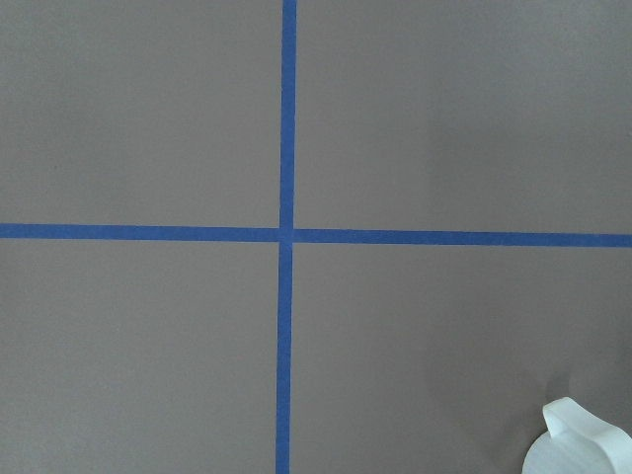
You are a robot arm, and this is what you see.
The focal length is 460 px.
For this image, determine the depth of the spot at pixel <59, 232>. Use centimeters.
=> 31.6 cm.
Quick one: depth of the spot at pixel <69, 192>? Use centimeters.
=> 31.6 cm.
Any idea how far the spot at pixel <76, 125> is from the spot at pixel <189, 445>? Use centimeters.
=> 23.7 cm.
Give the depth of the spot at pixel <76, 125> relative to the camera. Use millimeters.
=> 315 mm.
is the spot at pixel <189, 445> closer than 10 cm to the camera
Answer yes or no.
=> No.
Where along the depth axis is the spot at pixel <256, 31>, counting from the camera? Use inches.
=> 12.7 in.
